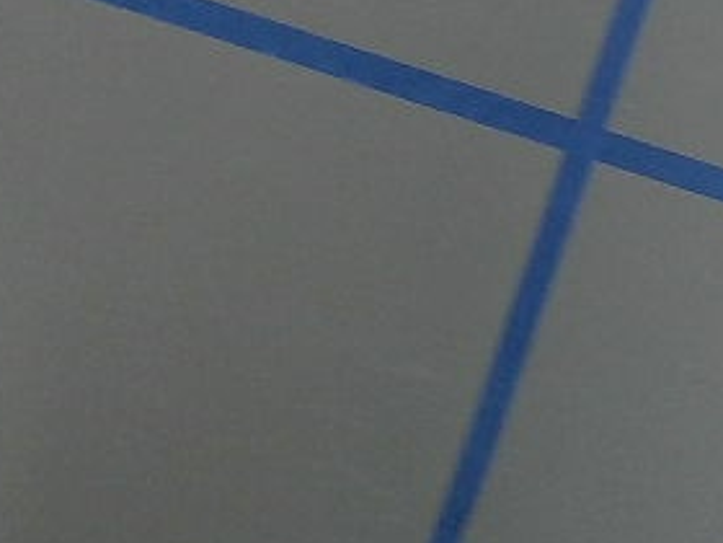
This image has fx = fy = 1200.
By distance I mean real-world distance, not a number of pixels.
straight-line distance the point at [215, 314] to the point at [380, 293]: 4.8 centimetres
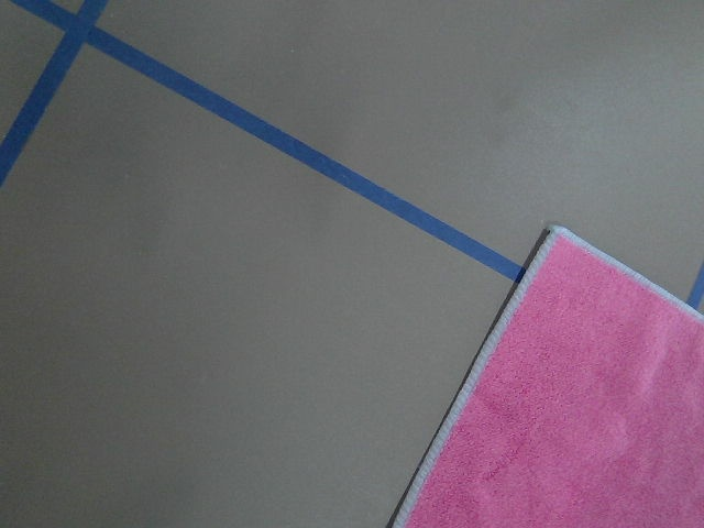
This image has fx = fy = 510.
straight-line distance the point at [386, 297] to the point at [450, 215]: 6.3 centimetres
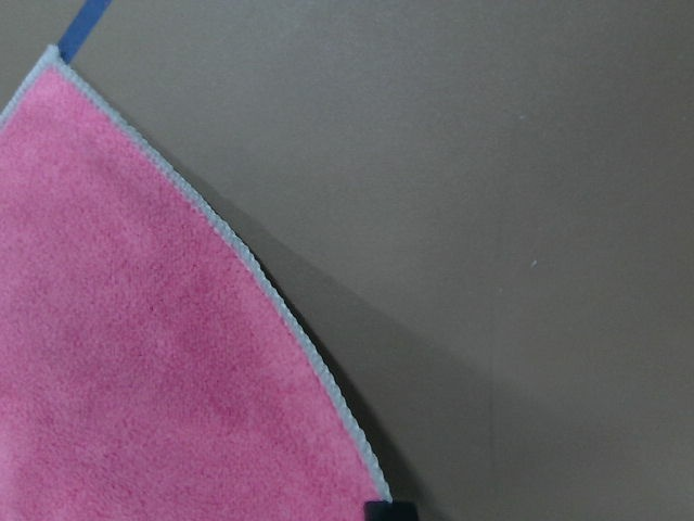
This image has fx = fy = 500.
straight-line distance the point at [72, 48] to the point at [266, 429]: 18.2 centimetres
